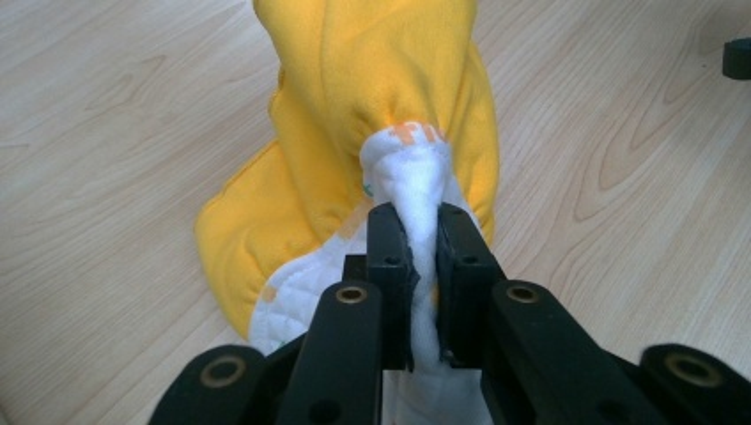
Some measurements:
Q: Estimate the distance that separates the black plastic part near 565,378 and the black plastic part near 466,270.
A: about 0.034 m
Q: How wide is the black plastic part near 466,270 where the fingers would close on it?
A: about 0.014 m
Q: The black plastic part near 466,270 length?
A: about 0.041 m
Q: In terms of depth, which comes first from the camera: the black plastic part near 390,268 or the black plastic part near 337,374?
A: the black plastic part near 337,374
